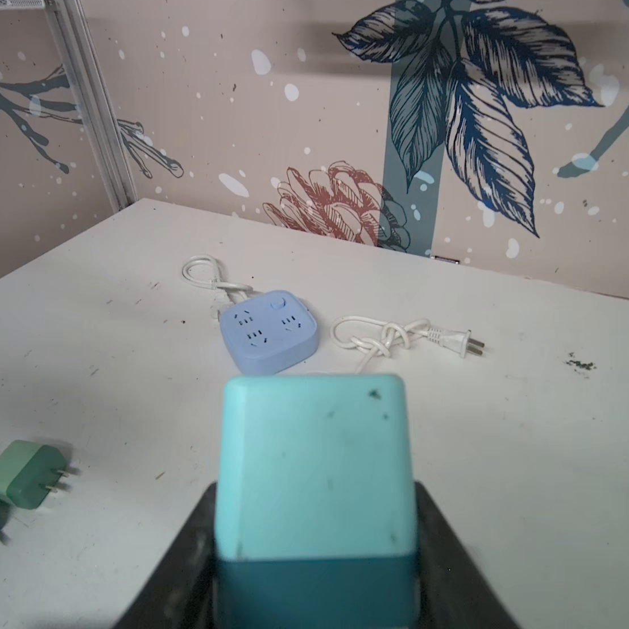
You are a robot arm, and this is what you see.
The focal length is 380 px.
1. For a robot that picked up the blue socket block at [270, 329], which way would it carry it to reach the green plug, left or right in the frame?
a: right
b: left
b: left
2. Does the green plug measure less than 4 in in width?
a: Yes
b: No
a: Yes
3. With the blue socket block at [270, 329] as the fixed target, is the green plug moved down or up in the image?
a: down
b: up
b: up
